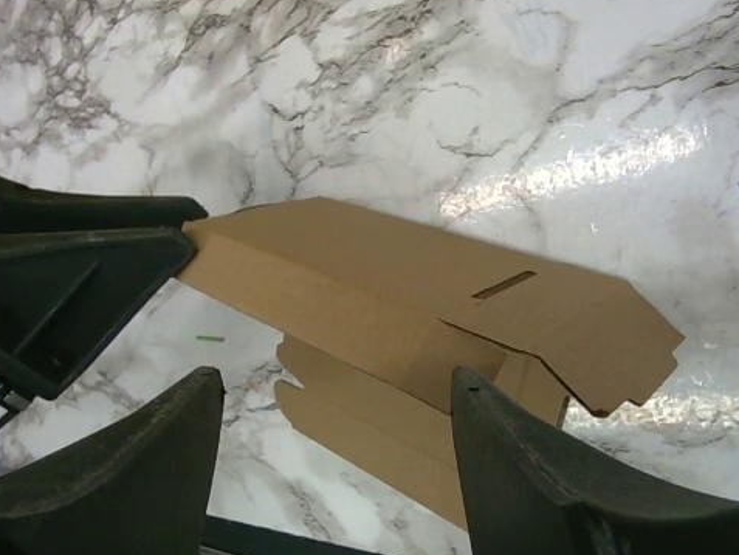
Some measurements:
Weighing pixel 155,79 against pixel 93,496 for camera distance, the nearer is pixel 93,496.
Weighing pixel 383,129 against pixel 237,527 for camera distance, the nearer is pixel 383,129.
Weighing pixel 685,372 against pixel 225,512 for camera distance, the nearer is pixel 685,372.
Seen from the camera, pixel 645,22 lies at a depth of 21.3 cm.
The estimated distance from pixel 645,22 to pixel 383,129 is 11.7 cm.
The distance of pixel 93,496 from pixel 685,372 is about 20.2 cm.
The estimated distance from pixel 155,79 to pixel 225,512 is 28.8 cm.
